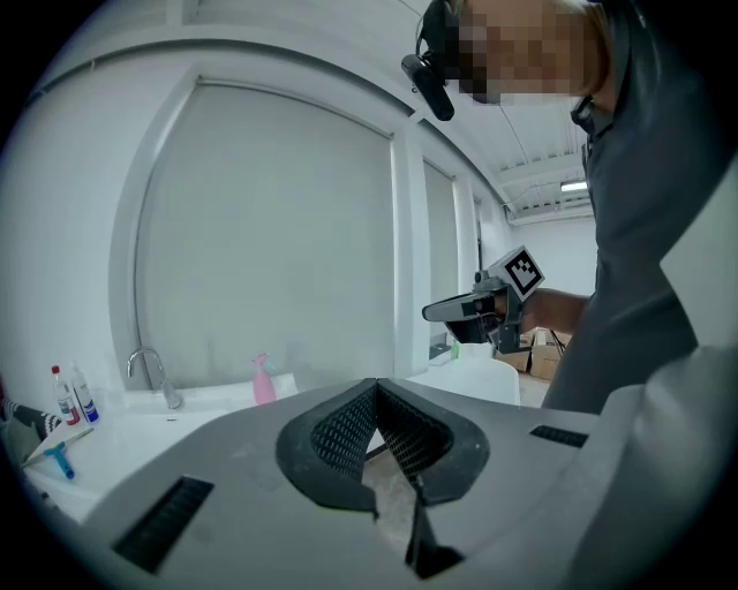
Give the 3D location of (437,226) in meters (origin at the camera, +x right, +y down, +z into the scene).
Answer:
(0.645, -0.669, 1.572)

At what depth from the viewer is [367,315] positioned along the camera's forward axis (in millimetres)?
1148

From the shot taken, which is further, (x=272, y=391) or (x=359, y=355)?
(x=359, y=355)

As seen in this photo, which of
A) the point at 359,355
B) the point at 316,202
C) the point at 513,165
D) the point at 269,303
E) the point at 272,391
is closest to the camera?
the point at 272,391

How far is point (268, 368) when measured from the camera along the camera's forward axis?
0.578 meters

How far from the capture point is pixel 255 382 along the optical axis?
54.4cm

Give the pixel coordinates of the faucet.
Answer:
[173, 399]

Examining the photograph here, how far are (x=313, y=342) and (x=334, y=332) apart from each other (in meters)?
0.144

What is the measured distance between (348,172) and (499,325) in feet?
4.005

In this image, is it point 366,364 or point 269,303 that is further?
point 366,364

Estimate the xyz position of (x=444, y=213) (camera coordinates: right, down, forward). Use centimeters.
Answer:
(76.6, -85.2, 164.8)

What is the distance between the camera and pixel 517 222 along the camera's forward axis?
2.582 meters

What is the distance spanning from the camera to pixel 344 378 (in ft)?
3.478

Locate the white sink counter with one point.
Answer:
(128,432)

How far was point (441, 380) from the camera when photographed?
3.535 ft

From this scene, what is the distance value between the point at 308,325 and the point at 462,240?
177.1 cm

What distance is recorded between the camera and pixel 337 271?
3.329 feet

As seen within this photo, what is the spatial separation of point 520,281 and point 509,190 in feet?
10.496

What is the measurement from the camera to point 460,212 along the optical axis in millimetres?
1735

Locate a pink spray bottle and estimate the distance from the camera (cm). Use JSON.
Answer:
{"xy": [263, 380], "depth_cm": 55.5}
